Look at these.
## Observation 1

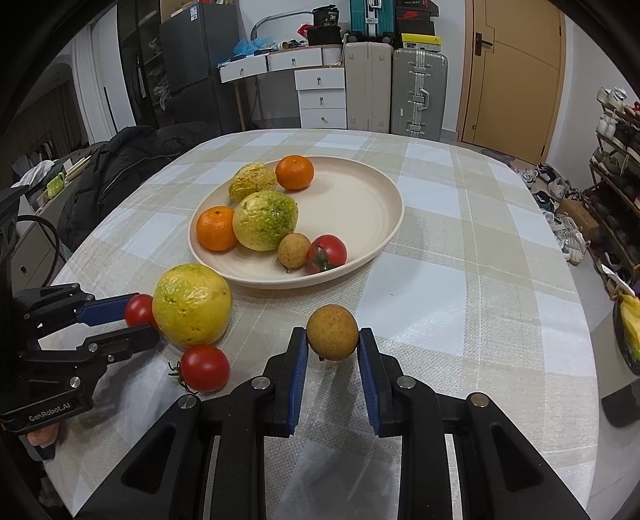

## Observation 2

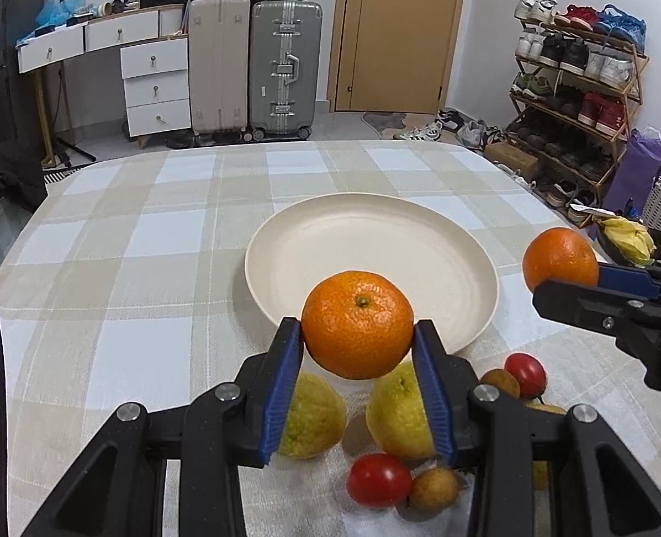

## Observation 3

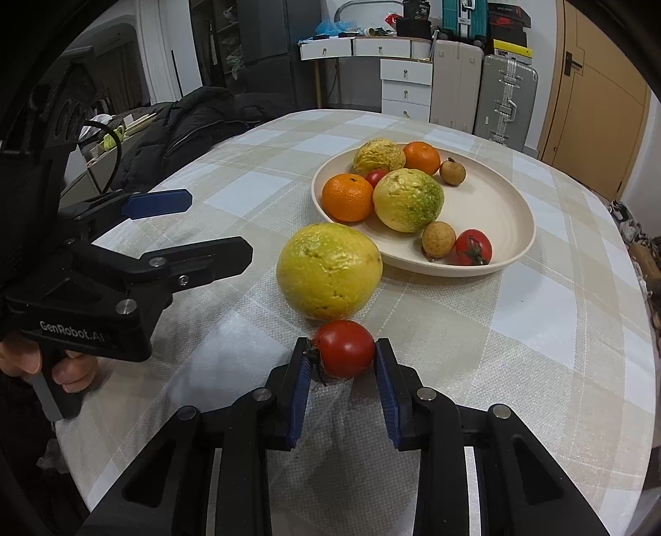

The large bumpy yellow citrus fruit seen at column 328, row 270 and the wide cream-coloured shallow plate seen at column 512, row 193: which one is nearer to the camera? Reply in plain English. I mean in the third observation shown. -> When the large bumpy yellow citrus fruit seen at column 328, row 270 and the wide cream-coloured shallow plate seen at column 512, row 193 are compared by distance to the camera, the closer is the large bumpy yellow citrus fruit.
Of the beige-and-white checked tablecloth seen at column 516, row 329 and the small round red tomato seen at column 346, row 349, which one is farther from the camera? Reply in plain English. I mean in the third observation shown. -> Checking the small round red tomato seen at column 346, row 349 against the beige-and-white checked tablecloth seen at column 516, row 329, the farther from the camera turns out to be the beige-and-white checked tablecloth.
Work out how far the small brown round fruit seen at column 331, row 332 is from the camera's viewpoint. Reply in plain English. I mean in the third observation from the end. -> The picture puts the small brown round fruit seen at column 331, row 332 at a depth of 113 mm.
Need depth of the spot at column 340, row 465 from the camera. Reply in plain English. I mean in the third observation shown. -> In camera coordinates, the spot at column 340, row 465 has a depth of 102 mm.
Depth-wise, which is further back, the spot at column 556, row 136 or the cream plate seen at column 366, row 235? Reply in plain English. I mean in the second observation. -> As for the spot at column 556, row 136 and the cream plate seen at column 366, row 235, the farther away is the spot at column 556, row 136.
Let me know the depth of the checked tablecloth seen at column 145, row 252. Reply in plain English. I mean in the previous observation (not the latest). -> Seen from the camera, the checked tablecloth seen at column 145, row 252 lies at a depth of 327 mm.
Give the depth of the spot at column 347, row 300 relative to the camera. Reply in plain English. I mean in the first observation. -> The spot at column 347, row 300 lies at roughly 176 mm from the camera.
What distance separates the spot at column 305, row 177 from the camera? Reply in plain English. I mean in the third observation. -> The spot at column 305, row 177 sits 276 mm from the camera.
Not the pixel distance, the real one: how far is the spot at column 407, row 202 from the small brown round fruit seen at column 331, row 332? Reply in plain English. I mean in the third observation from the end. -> Measured in 3D, the distance from the spot at column 407, row 202 to the small brown round fruit seen at column 331, row 332 is 198 mm.
